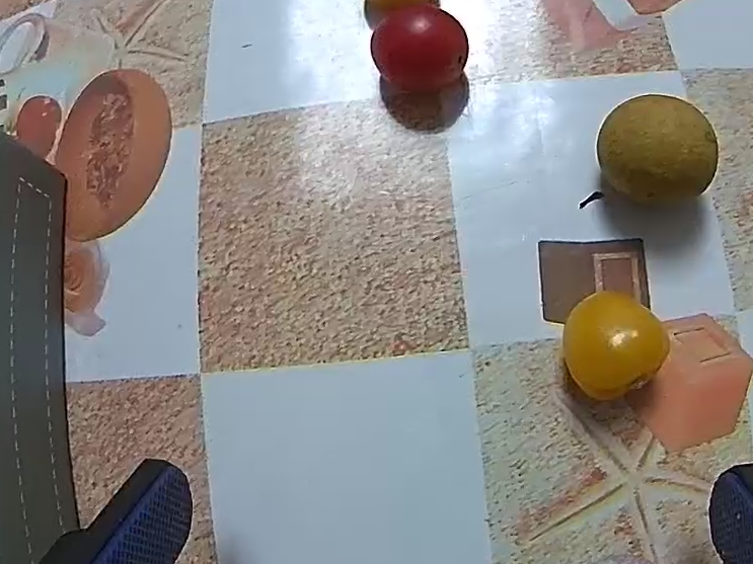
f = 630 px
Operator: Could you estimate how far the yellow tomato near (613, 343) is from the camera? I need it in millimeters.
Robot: Looks like 121 millimeters.
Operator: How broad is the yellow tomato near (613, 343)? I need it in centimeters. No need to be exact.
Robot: Roughly 2 centimeters.
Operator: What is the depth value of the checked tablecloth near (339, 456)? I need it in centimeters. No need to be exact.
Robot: It's roughly 13 centimeters from the lens.
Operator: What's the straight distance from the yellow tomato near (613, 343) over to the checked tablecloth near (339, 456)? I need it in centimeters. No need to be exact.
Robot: Somewhere around 6 centimeters.
